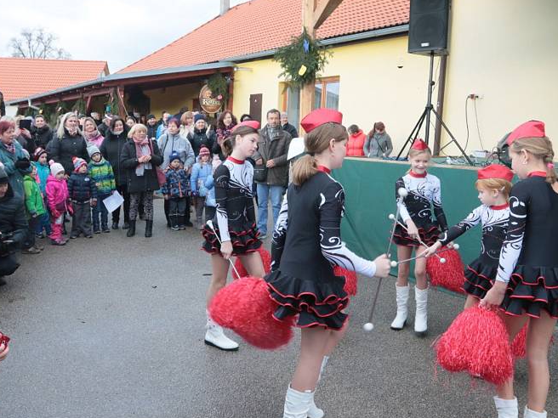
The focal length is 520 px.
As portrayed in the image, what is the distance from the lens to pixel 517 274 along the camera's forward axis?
3.09 m

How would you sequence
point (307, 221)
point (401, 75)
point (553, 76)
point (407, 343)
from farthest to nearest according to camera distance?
point (401, 75) → point (553, 76) → point (407, 343) → point (307, 221)

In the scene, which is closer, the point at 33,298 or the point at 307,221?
the point at 307,221

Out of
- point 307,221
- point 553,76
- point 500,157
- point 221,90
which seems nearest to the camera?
point 307,221

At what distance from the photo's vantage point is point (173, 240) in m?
8.51

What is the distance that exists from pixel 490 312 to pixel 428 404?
92 centimetres

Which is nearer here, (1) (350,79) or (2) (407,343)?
(2) (407,343)

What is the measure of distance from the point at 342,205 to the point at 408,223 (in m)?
1.93

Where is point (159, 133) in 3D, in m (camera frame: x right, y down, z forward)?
(-2.64, -1.66, 11.38)

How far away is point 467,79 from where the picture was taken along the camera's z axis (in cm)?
1038

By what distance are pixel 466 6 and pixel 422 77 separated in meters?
1.72

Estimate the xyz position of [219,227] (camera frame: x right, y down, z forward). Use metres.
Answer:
(-0.47, 0.14, 4.10)

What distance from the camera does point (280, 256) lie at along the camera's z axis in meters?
3.20

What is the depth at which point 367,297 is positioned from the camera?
19.5 feet

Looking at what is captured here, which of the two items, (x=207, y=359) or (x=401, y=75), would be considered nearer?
(x=207, y=359)

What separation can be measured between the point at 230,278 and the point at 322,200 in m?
4.08

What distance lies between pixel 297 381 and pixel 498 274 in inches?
51.8

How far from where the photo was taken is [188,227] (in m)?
9.52

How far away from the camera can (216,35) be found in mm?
22532

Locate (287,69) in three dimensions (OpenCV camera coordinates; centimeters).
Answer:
(13, -227, 842)

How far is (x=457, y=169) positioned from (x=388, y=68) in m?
7.03

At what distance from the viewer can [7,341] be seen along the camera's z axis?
7.80ft

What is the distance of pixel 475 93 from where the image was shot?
1026 cm
